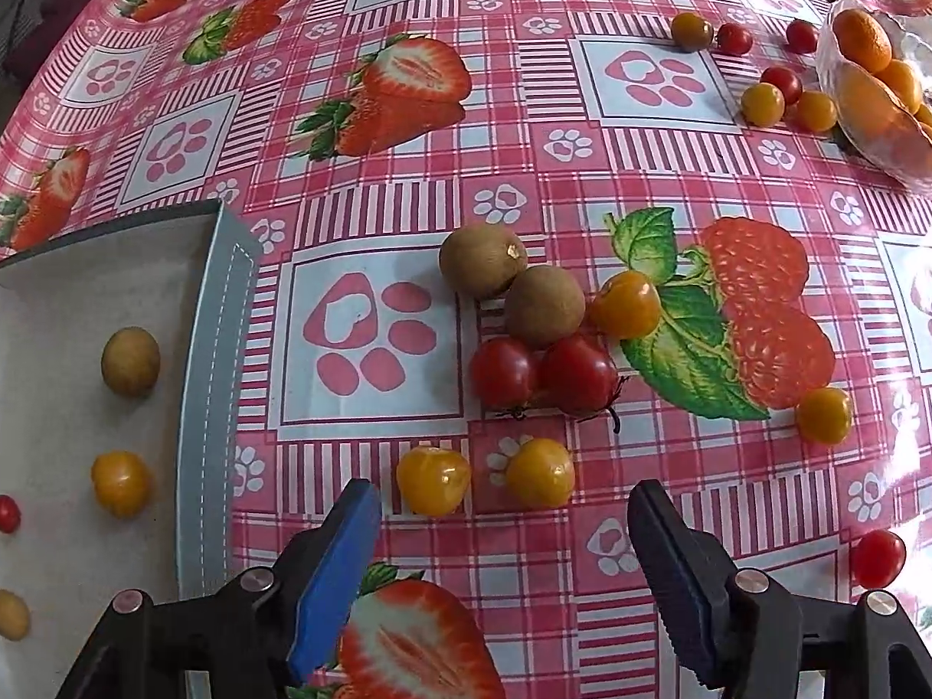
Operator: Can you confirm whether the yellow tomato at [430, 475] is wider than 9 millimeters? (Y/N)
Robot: Y
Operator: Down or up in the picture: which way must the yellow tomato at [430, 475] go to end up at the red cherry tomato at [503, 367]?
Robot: Up
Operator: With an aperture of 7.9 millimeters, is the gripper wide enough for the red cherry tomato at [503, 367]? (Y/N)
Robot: N
